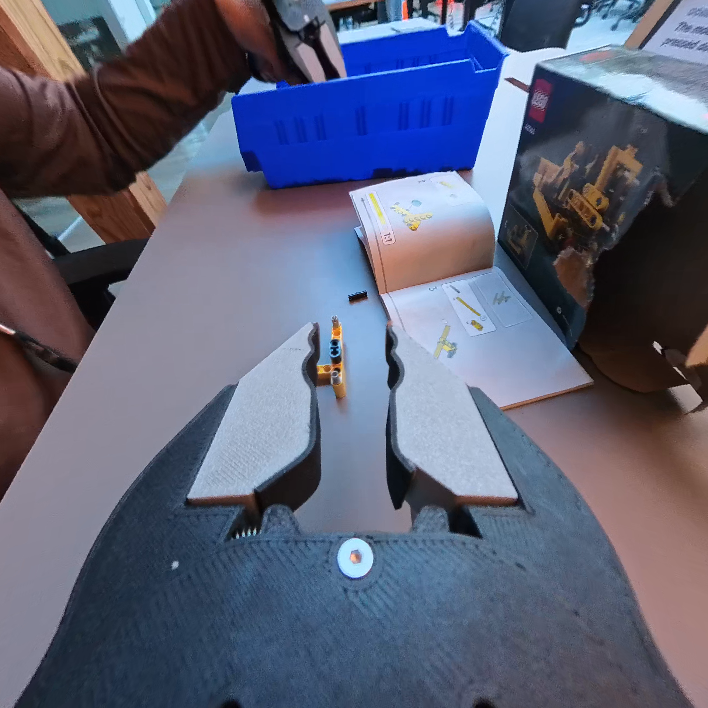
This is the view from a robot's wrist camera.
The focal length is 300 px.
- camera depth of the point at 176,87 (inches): 15.0
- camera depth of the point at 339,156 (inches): 14.1
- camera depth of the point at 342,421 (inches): 7.4
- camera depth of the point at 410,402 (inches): 3.5
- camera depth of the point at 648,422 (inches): 6.5
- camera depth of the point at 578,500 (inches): 2.5
